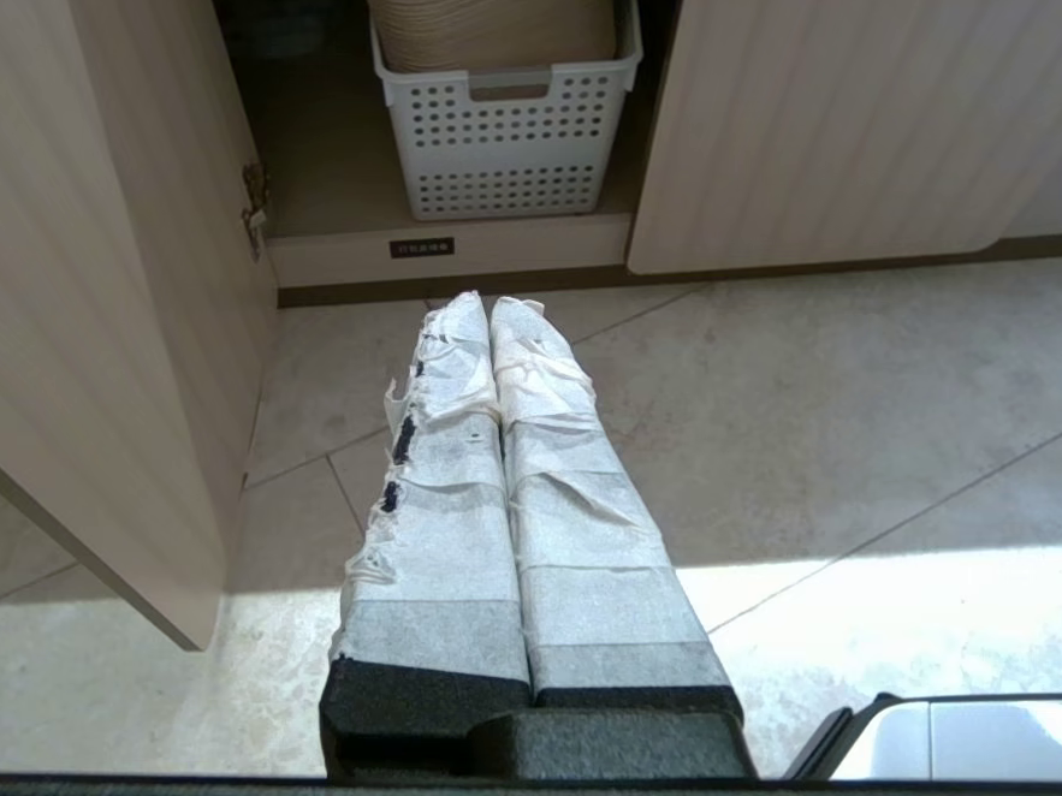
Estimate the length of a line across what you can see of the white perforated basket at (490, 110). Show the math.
Real span ≈ 24.0 cm
Endpoints: (396, 135), (636, 73)
Span in pixels = √((636 - 396)² + (135 - 73)²) = 248 px
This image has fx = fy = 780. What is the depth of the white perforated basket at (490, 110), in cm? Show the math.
Depth = focal length · real span / span in pixels = 780 · 24.0 / 248 = 75.5 cm
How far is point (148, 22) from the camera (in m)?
0.554
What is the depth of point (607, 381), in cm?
85.6
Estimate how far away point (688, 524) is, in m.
0.756
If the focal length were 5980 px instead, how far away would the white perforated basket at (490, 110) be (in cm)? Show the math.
Depth = focal length · real span / span in pixels = 5980 · 24.0 / 248 = 578.7 cm
